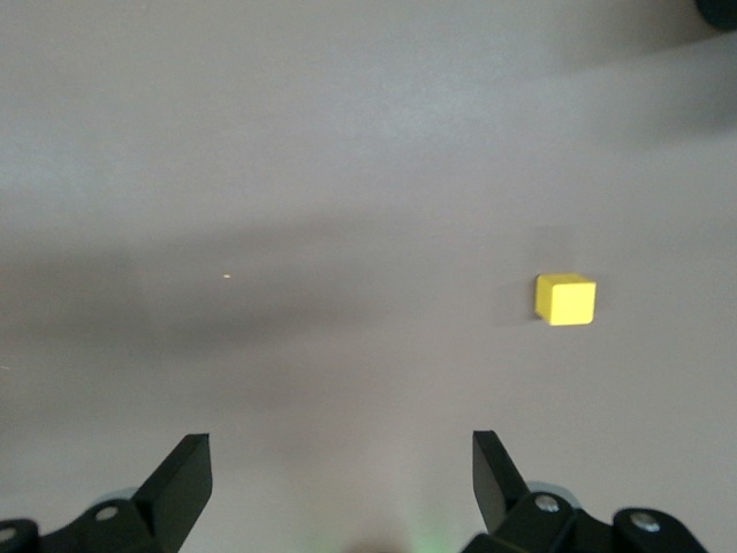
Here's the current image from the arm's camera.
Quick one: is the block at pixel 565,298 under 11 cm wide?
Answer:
Yes.
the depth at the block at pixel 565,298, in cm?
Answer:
~51.2 cm.
